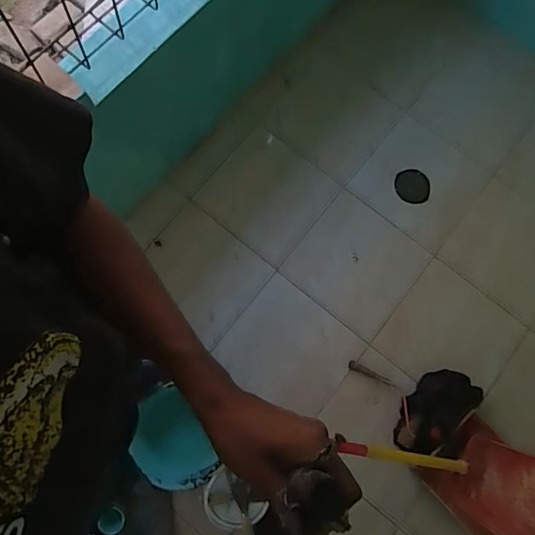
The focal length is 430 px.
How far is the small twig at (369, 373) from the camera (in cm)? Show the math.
Edge pixels: (348, 364), (394, 383)
Real size: about 16.5 cm
Size in pixels = sqrt((394 - 348)^2 + (383 - 364)^2) = 50 px
Distance from the camera = focal length * real size / size in pixels = 430 * 16.5 / 50 = 141.9 cm
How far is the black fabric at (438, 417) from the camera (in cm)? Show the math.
Edge pixels: (463, 373), (402, 450)
Real size: about 30.6 cm
Size in pixels = sqrt((463 - 402)^2 + (450 - 373)^2) = 98 px
Distance from the camera = focal length * real size / size in pixels = 430 * 30.6 / 98 = 134.3 cm
